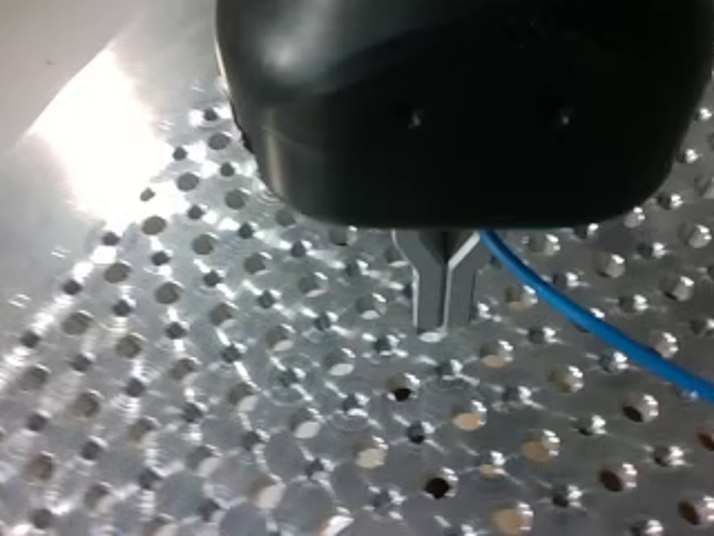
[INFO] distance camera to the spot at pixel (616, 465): 17.0 cm.
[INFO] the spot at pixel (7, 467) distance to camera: 19.0 cm.
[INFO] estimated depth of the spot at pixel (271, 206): 23.0 cm.
